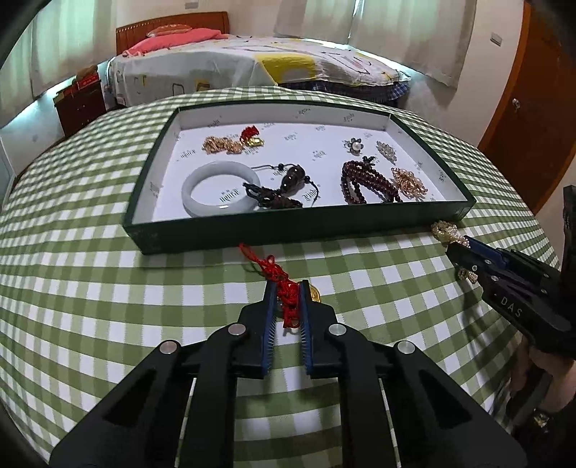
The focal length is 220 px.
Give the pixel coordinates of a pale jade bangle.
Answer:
[220,187]

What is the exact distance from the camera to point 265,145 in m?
0.244

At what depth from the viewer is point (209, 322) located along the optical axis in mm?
121

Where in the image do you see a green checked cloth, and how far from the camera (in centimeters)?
(107, 288), 12.0 centimeters

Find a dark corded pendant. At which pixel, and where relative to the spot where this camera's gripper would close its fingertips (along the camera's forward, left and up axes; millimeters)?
[284,187], offset (57, 4, 73)

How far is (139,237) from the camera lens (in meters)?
0.124

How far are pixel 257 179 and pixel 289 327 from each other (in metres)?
0.129

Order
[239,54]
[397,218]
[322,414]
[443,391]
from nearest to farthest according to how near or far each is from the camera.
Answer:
1. [443,391]
2. [322,414]
3. [397,218]
4. [239,54]

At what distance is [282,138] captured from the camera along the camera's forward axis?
0.259 meters

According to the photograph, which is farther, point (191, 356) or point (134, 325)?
point (134, 325)

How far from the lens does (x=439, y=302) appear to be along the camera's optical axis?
0.469 ft

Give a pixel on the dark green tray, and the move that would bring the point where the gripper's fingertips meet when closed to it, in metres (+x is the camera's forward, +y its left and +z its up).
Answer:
[295, 230], offset (0.023, -0.005, 0.036)

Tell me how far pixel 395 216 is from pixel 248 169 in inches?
5.35

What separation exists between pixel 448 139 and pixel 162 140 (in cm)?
58.4

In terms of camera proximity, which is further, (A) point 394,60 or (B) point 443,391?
(A) point 394,60

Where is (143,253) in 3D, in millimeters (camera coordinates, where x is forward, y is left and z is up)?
(140, 109, -16)

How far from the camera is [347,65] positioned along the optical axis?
764mm

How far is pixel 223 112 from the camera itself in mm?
259

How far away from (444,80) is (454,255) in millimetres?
1627

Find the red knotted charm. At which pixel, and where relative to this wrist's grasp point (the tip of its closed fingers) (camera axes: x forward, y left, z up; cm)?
[284,292], offset (-0.5, 0.2, 0.0)

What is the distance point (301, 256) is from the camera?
0.158m

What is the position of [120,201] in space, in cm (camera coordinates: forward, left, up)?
(17.1, 16.5, 3.1)
